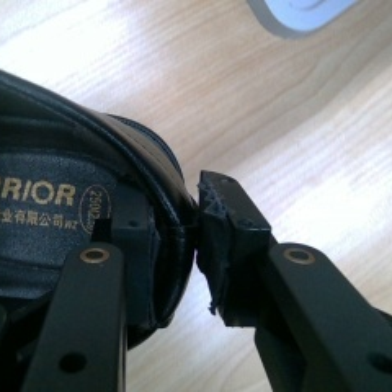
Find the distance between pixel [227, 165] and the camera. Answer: about 190 mm
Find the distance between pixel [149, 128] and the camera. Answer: about 175 mm
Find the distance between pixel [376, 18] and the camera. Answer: about 203 mm
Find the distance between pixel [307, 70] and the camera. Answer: about 196 mm
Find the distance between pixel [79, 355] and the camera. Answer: about 50 mm
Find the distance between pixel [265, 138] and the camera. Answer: about 194 mm
